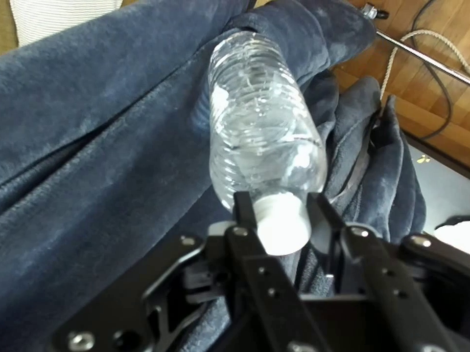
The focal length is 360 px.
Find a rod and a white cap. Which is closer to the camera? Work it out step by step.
Rod: at (449, 72), depth ≈ 113.7 cm
White cap: at (283, 229), depth ≈ 15.6 cm
Comparison: 15.6 < 113.7
Closer: white cap
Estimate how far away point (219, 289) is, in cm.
12.3
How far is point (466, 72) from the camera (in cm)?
115.4
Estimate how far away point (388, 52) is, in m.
1.21
